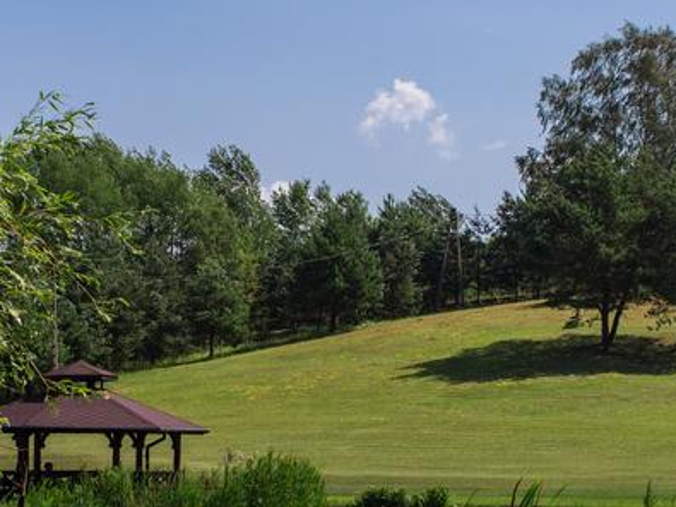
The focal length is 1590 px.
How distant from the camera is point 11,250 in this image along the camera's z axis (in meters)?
12.6

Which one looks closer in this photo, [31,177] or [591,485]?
[31,177]

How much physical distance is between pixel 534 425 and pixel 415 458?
9963 millimetres

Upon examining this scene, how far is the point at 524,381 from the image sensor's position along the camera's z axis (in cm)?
7494

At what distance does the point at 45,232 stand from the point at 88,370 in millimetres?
21173

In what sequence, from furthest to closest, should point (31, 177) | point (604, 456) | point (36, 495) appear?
point (604, 456) > point (36, 495) > point (31, 177)

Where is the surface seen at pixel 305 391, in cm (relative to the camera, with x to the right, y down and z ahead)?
(-156, 661, 7583)

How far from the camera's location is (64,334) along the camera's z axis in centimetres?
7650

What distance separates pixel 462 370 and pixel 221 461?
2753 cm

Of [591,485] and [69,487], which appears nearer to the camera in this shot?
[69,487]

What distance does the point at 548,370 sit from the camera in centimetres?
7707

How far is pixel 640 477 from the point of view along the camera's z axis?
1934 inches

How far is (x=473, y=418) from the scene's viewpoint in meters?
66.3

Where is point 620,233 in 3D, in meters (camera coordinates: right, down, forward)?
(13.46, -0.91, 76.36)

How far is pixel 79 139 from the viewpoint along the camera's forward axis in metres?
11.9

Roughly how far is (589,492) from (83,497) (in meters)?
16.3

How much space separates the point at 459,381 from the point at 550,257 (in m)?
8.49

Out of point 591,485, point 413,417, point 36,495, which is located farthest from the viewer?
point 413,417

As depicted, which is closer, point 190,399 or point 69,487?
point 69,487

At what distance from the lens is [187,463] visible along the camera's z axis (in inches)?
2099

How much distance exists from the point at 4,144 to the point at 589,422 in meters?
55.7

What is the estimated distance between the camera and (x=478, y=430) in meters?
63.4

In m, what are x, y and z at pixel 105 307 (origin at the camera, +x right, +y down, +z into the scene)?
(-1.76, 0.41, 11.93)
